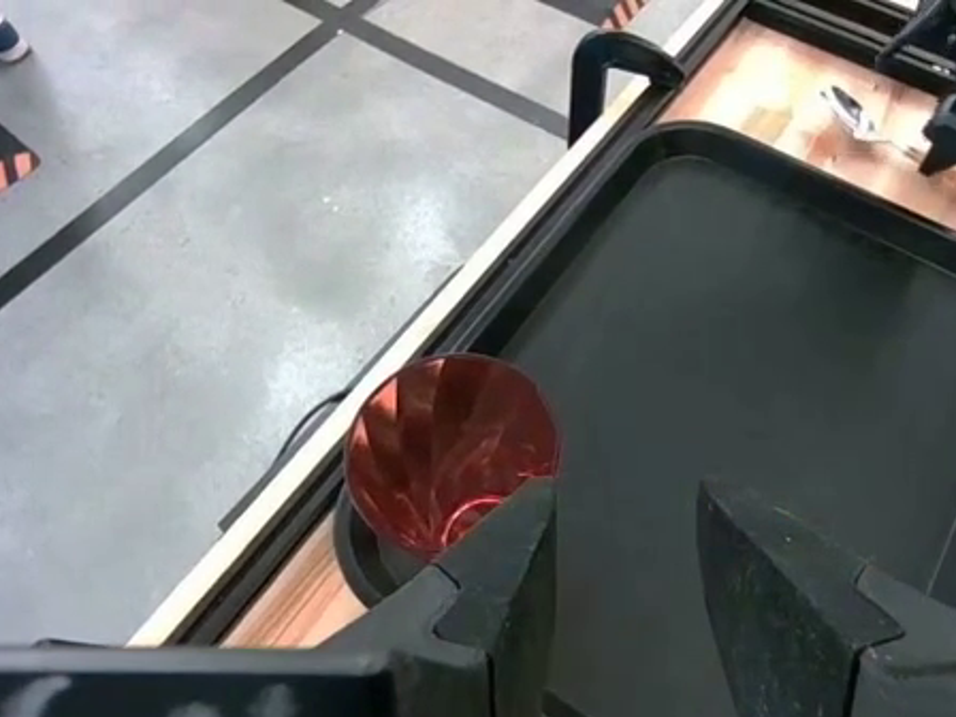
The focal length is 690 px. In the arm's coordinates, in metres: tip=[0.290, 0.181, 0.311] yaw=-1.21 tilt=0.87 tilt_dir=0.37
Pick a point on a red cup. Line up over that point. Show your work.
Red cup: pixel (453, 453)
Where the gripper would land: (597, 708)
Gap right in the picture ~ -0.073 m
Gap up in the picture ~ 0.108 m
Picture right, in the arm's axes = (cos(yaw), sin(yaw)) = (cos(-1.21), sin(-1.21)) = (0.353, -0.936)
Picture up, in the arm's axes = (-sin(yaw), cos(yaw)) = (0.936, 0.353)
Move = gap right * picture right + gap up * picture up = -0.073 * (0.353, -0.936) + 0.108 * (0.936, 0.353) = (0.075, 0.106) m
New position = tip + move = (0.290, 0.181) + (0.075, 0.106) = (0.365, 0.287) m
Length of the move = sqrt(0.075**2 + 0.106**2) = 0.130 m
Lined up to begin with (within 0.02 m)? 0.130 >= 0.02, so no
